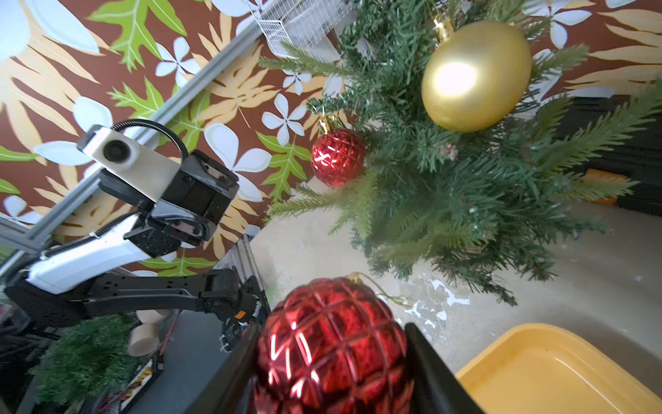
- Does the red bauble seen at (339, 148) measure less than 6.9 centimeters from side to side? Return JSON.
- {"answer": true}
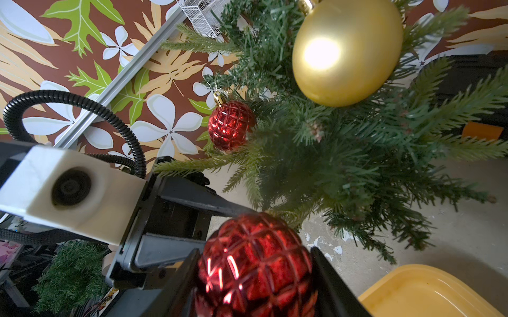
- Does the red ball seen at (231, 120) measure less than 10 centimeters from side to side? Return JSON.
- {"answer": true}
